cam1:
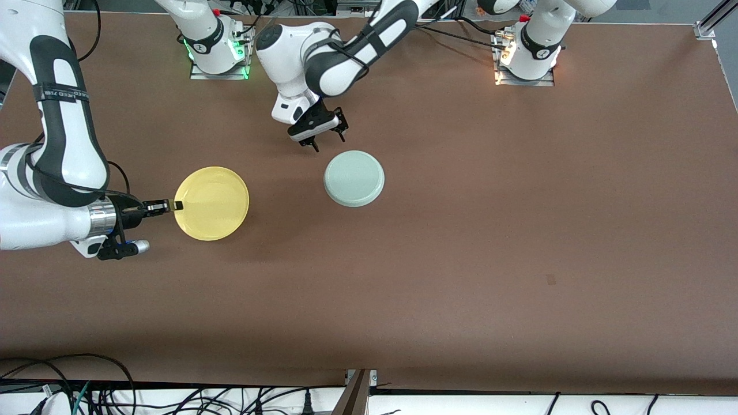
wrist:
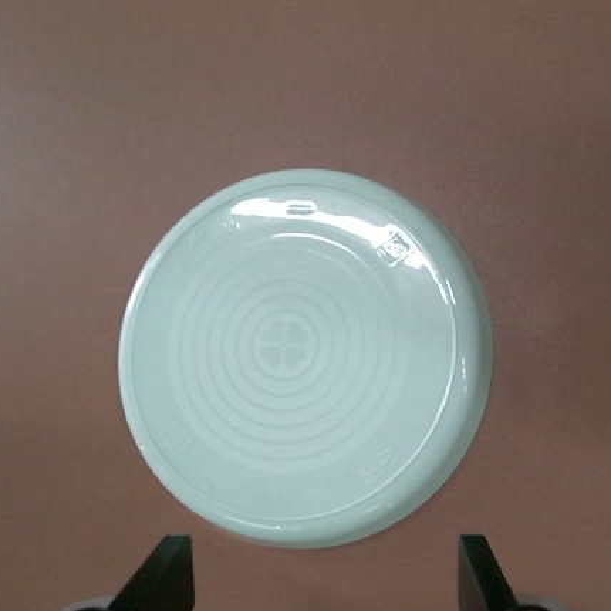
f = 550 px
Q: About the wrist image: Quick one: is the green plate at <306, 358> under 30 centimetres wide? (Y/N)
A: Y
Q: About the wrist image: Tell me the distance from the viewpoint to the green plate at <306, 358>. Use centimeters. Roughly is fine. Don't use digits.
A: twenty-four centimetres
